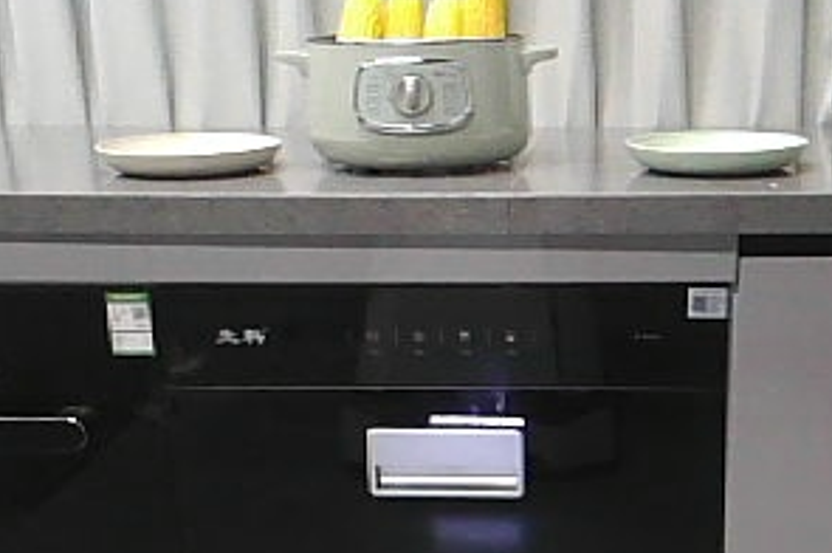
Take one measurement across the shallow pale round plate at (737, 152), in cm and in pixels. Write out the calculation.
Real span ≈ 17.5 cm
Opposite edges: (630, 152), (799, 152)
Apparent span = 799 - 630 = 169 px
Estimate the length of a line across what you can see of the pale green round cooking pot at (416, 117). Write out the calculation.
Real span ≈ 12.5 cm
Opposite edges: (415, 42), (417, 169)
Apparent span = sqrt((417 - 415)^2 + (169 - 42)^2) = 127 px
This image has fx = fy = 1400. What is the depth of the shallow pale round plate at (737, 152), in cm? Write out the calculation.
Depth = focal length * real span / apparent span = 1400 * 17.5 / 169 = 145.0 cm
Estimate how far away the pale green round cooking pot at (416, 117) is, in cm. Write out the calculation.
Depth = focal length * real span / apparent span = 1400 * 12.5 / 127 = 137.8 cm
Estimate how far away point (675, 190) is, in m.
1.37
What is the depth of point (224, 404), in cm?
145.3
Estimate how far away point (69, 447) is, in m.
1.46
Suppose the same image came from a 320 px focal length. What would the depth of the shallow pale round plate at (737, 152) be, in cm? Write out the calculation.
Depth = focal length * real span / apparent span = 320 * 17.5 / 169 = 33.1 cm
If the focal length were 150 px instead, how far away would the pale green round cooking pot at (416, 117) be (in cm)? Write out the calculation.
Depth = focal length * real span / apparent span = 150 * 12.5 / 127 = 14.8 cm
